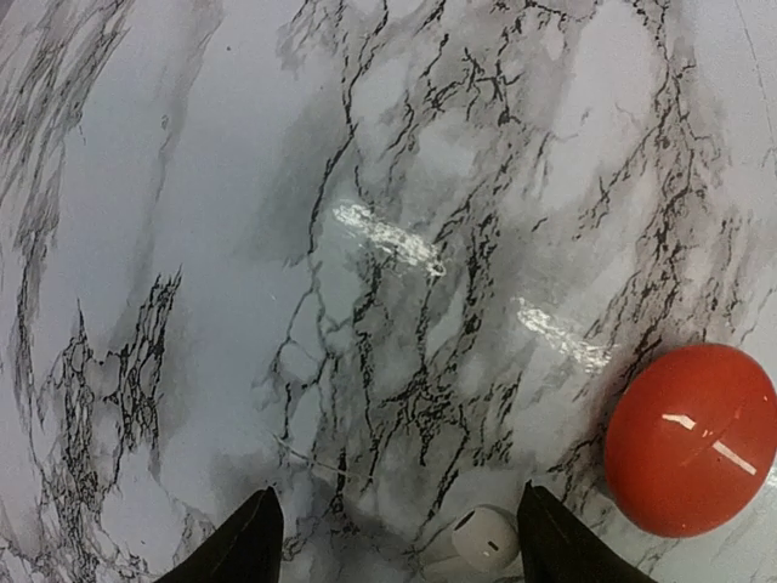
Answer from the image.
Could you estimate how far the red disc is from the fingertips of the gripper (cm)? Return JSON.
Answer: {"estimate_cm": 7.2}
